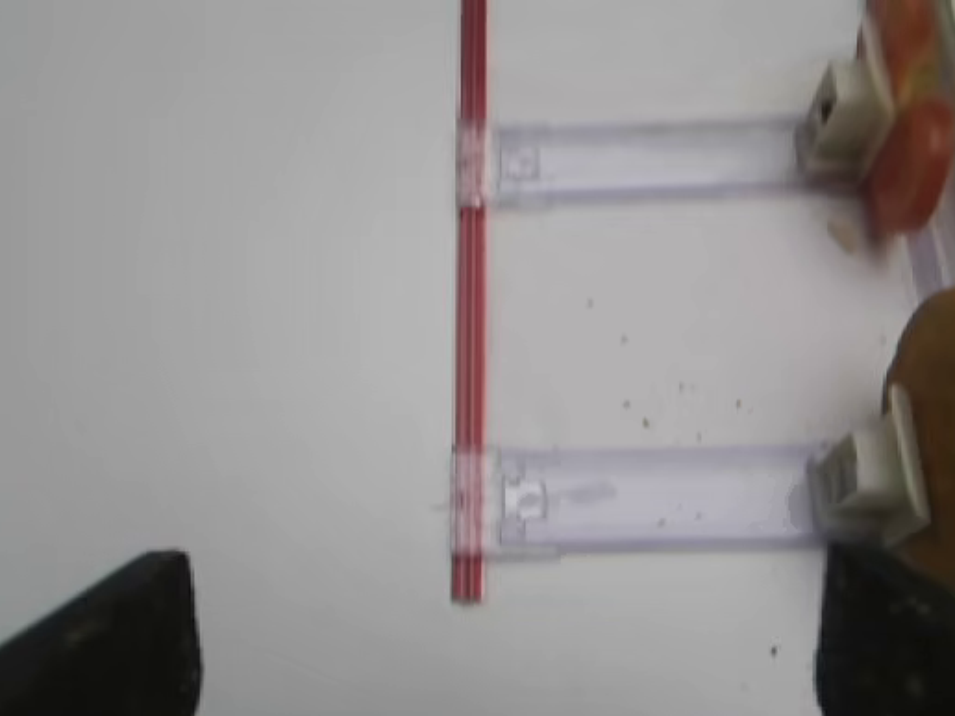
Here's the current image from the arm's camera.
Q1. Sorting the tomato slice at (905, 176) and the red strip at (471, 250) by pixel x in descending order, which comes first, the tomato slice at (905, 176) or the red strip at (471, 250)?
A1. The tomato slice.

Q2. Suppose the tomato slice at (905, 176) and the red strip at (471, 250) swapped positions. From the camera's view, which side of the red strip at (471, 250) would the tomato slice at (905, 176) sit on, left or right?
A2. Left.

